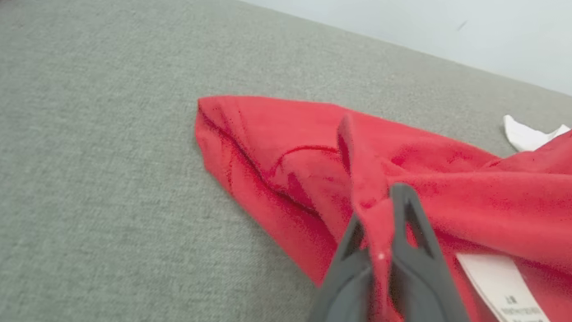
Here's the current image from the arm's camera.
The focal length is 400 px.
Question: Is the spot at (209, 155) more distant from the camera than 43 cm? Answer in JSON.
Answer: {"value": false}

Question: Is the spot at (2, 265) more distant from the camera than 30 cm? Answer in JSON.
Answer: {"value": false}

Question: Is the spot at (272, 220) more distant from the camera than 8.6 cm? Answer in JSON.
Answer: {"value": true}

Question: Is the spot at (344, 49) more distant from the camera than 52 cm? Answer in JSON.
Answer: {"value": false}

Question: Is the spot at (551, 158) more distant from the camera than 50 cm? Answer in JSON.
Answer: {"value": false}

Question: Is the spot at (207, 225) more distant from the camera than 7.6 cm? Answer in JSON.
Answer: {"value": true}

